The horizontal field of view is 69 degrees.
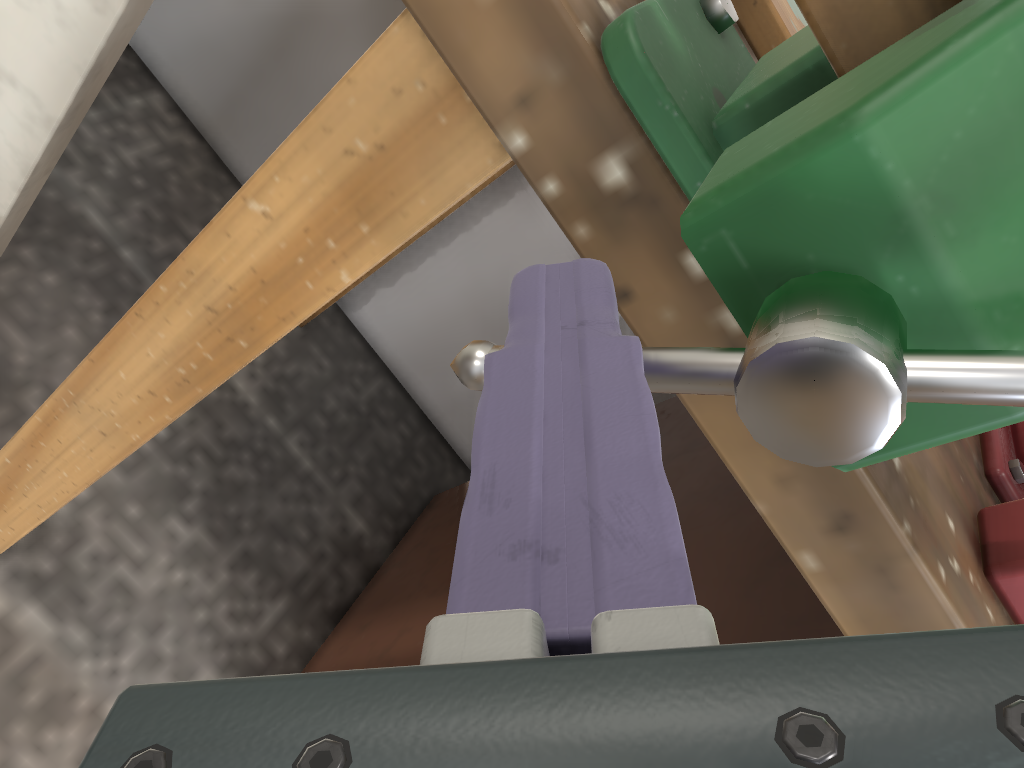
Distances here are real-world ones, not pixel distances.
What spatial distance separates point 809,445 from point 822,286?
0.03 m

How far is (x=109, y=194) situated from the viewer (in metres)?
1.05

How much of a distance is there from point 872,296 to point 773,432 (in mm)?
32

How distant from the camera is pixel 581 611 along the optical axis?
8.0 cm

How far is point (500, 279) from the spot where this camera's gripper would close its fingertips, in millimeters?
954

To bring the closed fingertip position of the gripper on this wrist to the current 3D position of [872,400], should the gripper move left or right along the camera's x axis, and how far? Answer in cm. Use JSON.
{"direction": "right", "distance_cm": 5.1}

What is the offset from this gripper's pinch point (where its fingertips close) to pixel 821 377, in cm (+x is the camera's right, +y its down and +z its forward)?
(4.3, 1.9, -3.6)

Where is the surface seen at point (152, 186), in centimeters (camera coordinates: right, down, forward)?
(-53.6, -29.5, 110.2)

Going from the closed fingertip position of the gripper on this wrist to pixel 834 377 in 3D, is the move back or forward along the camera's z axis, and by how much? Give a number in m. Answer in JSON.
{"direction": "back", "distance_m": 0.037}

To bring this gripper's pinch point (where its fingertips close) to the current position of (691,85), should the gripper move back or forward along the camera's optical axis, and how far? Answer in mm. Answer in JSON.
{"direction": "forward", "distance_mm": 89}

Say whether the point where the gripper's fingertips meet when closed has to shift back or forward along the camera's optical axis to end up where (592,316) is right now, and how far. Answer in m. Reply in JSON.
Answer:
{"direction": "back", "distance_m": 0.030}

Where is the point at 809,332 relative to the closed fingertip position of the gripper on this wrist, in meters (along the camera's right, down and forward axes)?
(0.040, 0.011, -0.038)

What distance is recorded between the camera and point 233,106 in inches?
44.96

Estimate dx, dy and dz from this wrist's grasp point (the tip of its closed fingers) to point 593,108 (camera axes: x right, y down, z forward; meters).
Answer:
(0.016, -0.074, 0.086)

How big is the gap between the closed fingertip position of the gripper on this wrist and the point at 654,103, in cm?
10.7

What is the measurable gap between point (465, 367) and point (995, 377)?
10.4 cm

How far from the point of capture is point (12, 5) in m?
0.50

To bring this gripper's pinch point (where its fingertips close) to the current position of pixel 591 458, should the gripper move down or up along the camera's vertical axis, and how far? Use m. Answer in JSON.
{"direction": "down", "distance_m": 0.030}

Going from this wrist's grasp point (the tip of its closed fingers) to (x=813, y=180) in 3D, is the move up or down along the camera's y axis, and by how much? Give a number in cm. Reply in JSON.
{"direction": "up", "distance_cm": 2.0}

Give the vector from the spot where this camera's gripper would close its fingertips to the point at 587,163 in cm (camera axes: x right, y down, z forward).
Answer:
(1.5, -5.9, 9.7)
